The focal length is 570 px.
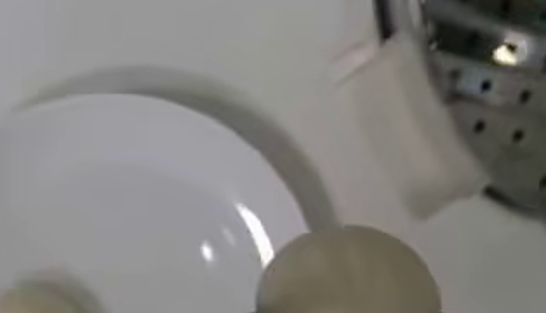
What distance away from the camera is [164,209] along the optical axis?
1.532ft

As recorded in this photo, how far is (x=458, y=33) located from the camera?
32.0 centimetres

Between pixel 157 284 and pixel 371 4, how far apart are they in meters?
0.287

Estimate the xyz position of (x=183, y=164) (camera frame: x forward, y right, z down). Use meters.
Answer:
(0.456, -0.069, 0.007)

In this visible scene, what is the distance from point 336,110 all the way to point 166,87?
137 mm

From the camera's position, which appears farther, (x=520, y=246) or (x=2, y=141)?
(x=520, y=246)

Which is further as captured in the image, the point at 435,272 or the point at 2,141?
the point at 435,272

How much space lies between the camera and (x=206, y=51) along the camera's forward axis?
0.460 m

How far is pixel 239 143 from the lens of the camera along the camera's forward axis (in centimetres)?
43.9

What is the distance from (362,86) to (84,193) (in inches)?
11.06

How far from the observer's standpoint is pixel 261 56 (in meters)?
0.461

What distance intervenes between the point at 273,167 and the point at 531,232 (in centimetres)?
23.9

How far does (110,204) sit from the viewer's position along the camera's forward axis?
46.7cm

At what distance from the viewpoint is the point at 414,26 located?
251 mm

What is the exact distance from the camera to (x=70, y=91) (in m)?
0.462

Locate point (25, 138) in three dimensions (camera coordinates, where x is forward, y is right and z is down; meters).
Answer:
(0.445, -0.184, -0.013)

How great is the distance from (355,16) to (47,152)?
10.28 inches

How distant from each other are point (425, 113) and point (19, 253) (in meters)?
0.356

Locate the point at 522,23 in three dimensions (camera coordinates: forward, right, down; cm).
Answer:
(32.0, 14.3, -7.6)

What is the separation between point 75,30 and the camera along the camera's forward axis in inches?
17.98
